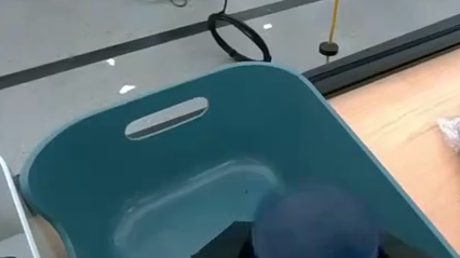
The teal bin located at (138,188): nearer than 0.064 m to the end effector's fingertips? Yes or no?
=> No.
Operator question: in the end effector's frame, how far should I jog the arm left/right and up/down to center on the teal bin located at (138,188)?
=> Left by 0.088 m / down by 0.029 m.
